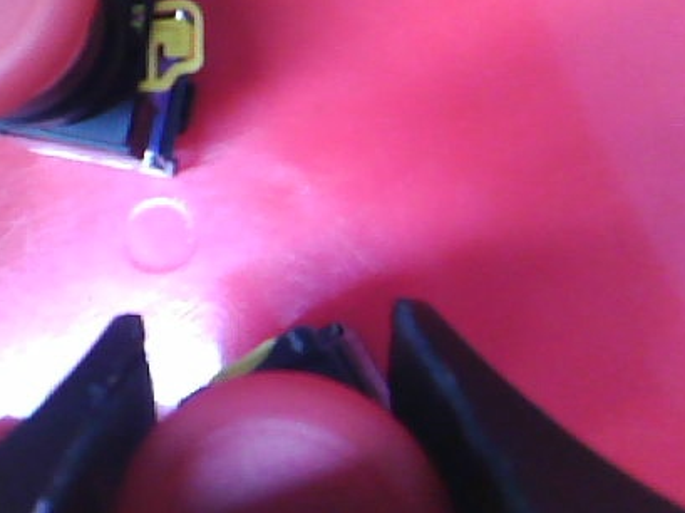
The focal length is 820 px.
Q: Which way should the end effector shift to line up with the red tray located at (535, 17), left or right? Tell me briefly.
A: Right, judging by the image.
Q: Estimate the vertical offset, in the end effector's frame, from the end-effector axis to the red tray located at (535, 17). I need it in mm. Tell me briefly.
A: Around 37 mm up, I think.
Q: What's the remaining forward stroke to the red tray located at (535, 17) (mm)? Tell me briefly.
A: The red tray located at (535, 17): 67 mm.
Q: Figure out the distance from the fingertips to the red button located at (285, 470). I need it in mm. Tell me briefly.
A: 34 mm, roughly.
